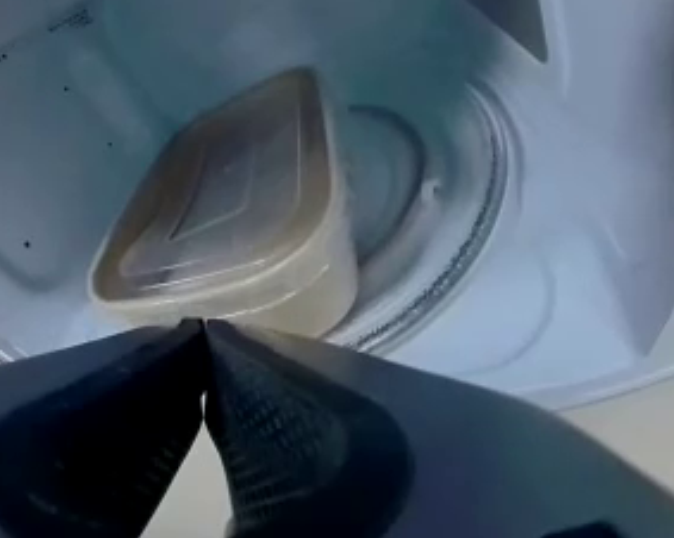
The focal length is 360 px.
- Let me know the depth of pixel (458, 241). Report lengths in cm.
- Roughly 15.8 centimetres
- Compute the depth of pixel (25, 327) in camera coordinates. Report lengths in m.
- Roughly 0.174 metres
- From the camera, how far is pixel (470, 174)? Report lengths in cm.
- Roughly 17.1 centimetres
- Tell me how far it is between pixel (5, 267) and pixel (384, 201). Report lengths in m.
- Roughly 0.231 metres
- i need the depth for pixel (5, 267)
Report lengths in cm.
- Roughly 16.8 centimetres
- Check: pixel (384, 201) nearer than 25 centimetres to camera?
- Yes
